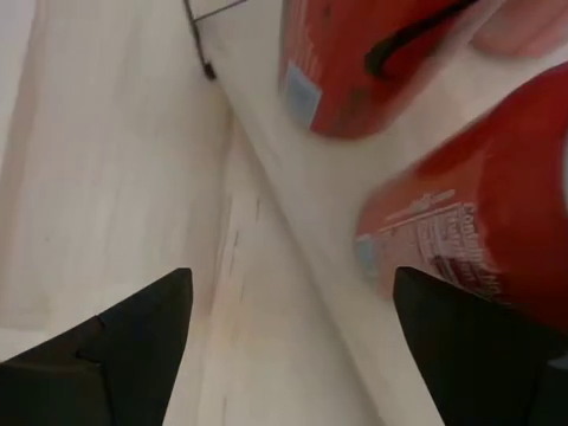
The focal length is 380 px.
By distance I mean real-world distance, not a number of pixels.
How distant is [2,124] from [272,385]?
0.734ft

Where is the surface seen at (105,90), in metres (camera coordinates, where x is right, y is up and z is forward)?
(-0.110, 0.076, 0.231)

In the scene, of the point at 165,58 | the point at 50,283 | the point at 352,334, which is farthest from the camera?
the point at 165,58

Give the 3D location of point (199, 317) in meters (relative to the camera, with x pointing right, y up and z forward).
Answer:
(-0.048, -0.059, 0.215)

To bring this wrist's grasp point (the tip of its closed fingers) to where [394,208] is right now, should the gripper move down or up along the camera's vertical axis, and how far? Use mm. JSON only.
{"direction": "up", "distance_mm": 20}

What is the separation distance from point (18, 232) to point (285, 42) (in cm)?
18.9

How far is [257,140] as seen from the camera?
185 mm

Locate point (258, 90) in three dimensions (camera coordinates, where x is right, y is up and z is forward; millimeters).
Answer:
(-13, 60, 188)

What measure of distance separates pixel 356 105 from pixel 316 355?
140 millimetres

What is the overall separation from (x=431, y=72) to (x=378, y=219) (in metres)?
0.052

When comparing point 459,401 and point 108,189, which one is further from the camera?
point 108,189

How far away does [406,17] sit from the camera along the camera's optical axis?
0.314 ft

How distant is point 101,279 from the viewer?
215 millimetres

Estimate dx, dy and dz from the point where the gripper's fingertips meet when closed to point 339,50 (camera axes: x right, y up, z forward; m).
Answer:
(0.011, 0.067, 0.005)

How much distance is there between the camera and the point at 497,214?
0.076m

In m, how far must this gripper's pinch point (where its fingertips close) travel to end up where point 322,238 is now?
0.072

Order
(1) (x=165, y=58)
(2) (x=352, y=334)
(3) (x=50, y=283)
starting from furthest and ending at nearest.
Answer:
(1) (x=165, y=58), (3) (x=50, y=283), (2) (x=352, y=334)

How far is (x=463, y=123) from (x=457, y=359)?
0.144 m

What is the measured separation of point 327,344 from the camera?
0.217 m

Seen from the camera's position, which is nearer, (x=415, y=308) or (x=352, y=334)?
(x=415, y=308)

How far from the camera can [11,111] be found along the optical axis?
0.742ft

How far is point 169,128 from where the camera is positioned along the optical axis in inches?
9.04

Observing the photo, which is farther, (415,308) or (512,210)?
(415,308)

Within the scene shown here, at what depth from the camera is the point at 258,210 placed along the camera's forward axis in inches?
8.88

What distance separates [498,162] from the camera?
7.7cm

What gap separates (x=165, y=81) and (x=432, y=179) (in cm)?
18.8

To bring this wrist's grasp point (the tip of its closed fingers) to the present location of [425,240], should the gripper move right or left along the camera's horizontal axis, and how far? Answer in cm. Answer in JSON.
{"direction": "right", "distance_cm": 3.2}
